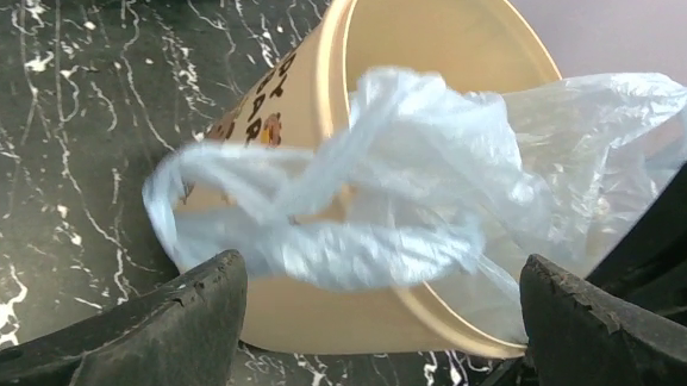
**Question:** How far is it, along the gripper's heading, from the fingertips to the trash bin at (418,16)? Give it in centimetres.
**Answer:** 24.1 centimetres

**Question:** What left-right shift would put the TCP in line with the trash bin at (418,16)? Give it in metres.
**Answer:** right 0.022 metres

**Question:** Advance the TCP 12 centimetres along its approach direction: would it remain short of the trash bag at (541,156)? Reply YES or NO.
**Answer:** YES

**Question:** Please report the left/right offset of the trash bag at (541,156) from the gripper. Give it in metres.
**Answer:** right 0.103 metres

